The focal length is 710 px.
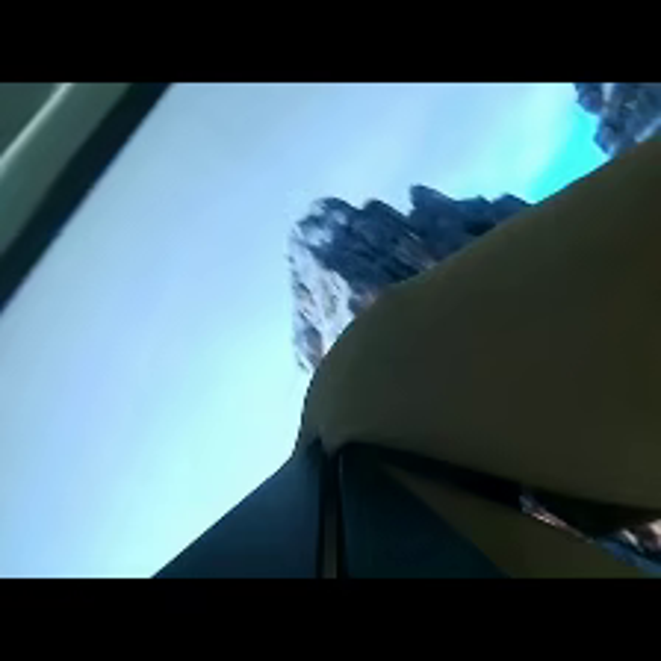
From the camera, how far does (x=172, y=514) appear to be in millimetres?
467

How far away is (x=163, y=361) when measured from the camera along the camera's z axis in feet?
1.677

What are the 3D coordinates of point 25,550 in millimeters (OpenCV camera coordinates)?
(-201, 146, 503)

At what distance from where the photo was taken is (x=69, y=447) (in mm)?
517

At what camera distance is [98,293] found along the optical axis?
54.7 centimetres

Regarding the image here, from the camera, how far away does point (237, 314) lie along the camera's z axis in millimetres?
497

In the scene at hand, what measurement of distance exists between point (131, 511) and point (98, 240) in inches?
8.51

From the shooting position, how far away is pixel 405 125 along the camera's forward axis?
1.633ft

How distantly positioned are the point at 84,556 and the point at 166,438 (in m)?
0.097

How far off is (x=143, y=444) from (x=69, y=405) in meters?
0.073

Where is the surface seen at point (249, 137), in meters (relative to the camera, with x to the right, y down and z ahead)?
(-0.045, -0.159, 0.544)

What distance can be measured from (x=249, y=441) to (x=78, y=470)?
5.40 inches

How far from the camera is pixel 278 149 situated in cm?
53.1

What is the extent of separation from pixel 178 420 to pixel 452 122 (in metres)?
0.278

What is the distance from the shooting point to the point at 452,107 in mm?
486

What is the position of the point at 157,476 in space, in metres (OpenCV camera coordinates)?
(-0.102, 0.090, 0.482)

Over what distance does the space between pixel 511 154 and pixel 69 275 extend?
343 millimetres

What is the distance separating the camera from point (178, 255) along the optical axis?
53.5 centimetres
